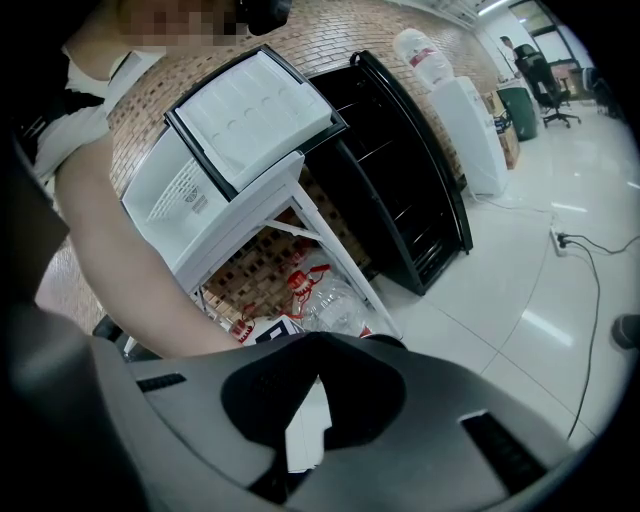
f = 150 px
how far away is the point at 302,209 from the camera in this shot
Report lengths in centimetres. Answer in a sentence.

In camera coordinates, the point at 302,209 has a depth of 35.4 centimetres.

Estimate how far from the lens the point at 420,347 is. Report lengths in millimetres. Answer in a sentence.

The depth of the point at 420,347 is 456 millimetres.

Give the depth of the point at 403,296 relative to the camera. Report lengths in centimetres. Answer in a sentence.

The point at 403,296 is at a depth of 69.8 centimetres.

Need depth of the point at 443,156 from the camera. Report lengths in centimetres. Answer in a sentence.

The distance from the camera to the point at 443,156 is 43.7 centimetres.

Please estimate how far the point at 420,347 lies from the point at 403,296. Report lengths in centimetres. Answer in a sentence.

The point at 420,347 and the point at 403,296 are 28.5 centimetres apart.

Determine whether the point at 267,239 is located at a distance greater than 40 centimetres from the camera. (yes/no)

yes

